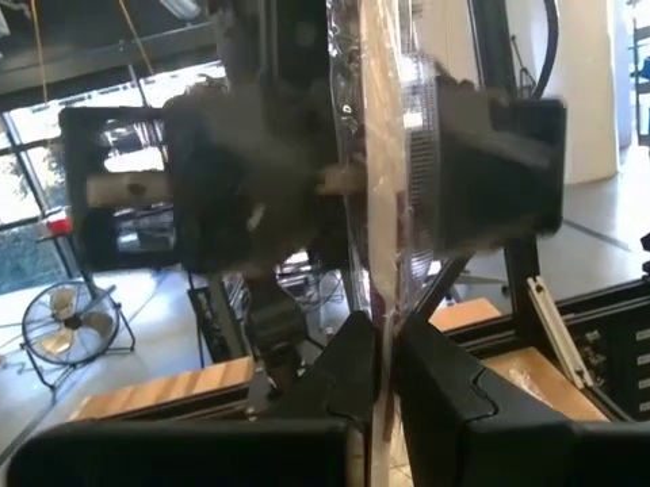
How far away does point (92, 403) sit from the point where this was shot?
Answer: 0.797 metres
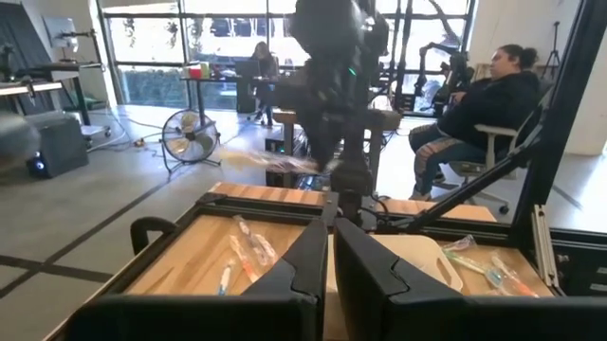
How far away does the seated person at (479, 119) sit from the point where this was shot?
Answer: 2.074 metres
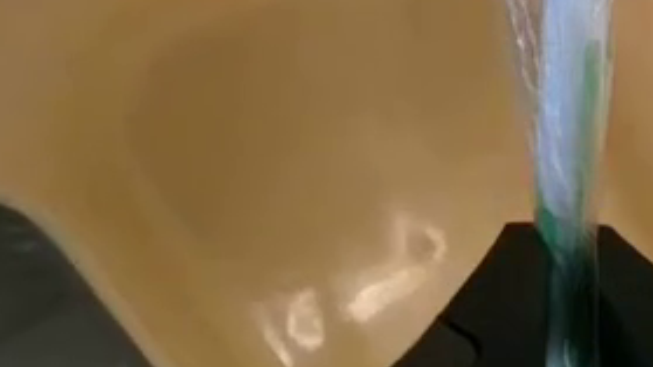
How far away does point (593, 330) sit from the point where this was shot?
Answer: 0.082 metres
